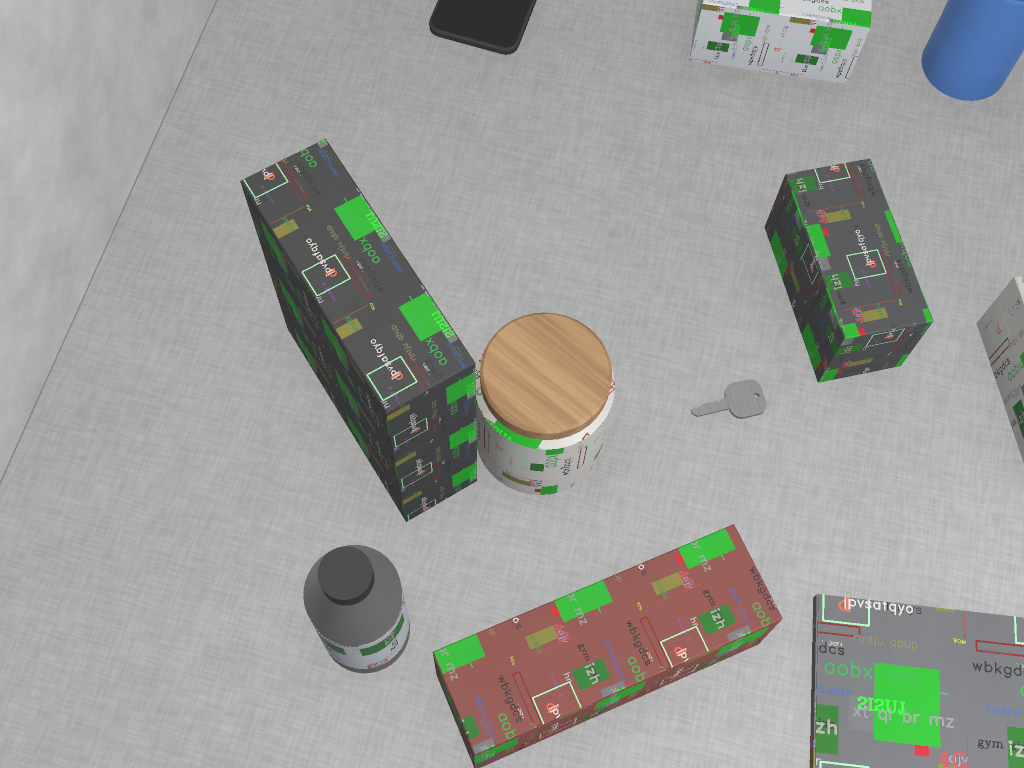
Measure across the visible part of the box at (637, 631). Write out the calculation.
Real size: about 20.1 cm
Opposite edges: (451, 711), (762, 579)
Apparent size = sqrt((762 - 451)^2 + (711 - 579)^2) = 338 px
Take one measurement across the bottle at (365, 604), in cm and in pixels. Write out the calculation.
Real size: about 5.4 cm
Opposite edges: (316, 631), (401, 586)
Apparent size = sqrt((401 - 316)^2 + (631 - 586)^2) = 96 px
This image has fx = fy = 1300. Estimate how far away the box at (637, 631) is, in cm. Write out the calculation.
Distance from the camera = focal length * real size / apparent size = 1300 * 20.1 / 338 = 77.3 cm
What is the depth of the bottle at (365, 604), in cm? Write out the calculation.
Distance from the camera = focal length * real size / apparent size = 1300 * 5.4 / 96 = 73.1 cm
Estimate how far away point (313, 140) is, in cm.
98.2
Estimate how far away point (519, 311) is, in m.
0.929
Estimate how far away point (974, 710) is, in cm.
81.3
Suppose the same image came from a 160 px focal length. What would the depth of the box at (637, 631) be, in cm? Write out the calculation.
Distance from the camera = focal length * real size / apparent size = 160 * 20.1 / 338 = 9.5 cm
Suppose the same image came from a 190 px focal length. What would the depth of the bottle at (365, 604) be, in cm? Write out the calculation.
Distance from the camera = focal length * real size / apparent size = 190 * 5.4 / 96 = 10.7 cm
